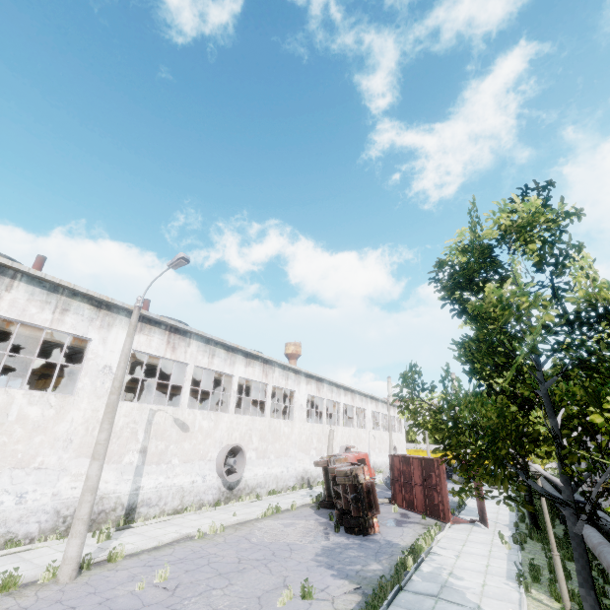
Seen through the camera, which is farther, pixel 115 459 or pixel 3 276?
pixel 115 459

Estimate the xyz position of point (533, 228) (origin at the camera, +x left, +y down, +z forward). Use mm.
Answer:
(-4621, -1547, 6334)

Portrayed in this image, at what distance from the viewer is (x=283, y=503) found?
2111cm

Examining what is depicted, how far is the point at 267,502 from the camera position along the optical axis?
69.8 ft

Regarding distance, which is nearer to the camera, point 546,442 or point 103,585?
point 546,442

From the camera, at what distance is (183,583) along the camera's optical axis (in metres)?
9.19

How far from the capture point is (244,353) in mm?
24033

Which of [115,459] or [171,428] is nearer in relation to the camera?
[115,459]

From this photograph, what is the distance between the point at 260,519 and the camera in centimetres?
1661

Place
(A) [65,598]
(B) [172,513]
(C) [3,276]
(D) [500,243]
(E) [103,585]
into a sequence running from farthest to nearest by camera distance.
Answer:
(B) [172,513] → (C) [3,276] → (E) [103,585] → (A) [65,598] → (D) [500,243]

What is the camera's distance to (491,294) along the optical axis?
621 centimetres

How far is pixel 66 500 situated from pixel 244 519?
801cm

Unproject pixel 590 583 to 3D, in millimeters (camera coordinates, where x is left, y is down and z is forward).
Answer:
(-4297, 4199, 4725)

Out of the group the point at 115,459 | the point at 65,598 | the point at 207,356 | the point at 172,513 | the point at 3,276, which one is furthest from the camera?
the point at 207,356

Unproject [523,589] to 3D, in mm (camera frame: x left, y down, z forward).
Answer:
(-6350, 8279, 9138)

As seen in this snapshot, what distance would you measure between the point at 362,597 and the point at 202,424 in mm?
13474

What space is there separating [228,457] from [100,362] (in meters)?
10.2

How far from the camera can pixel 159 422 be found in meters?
17.2

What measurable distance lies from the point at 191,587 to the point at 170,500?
928cm

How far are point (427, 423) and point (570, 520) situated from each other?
2.49 m

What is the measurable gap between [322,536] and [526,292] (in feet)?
45.1

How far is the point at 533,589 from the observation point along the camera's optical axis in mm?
9471

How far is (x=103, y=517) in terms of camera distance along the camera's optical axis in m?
14.2
